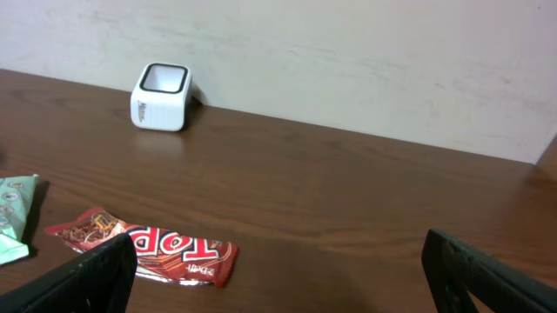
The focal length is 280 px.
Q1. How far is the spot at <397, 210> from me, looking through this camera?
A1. The camera is 39.3 cm from the spot at <397, 210>.

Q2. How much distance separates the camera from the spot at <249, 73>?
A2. Somewhere near 56.8 cm.

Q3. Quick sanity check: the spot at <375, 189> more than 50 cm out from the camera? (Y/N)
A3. N.

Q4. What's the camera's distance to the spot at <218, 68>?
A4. Looks like 56.8 cm.

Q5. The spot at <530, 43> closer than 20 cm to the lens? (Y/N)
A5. N.

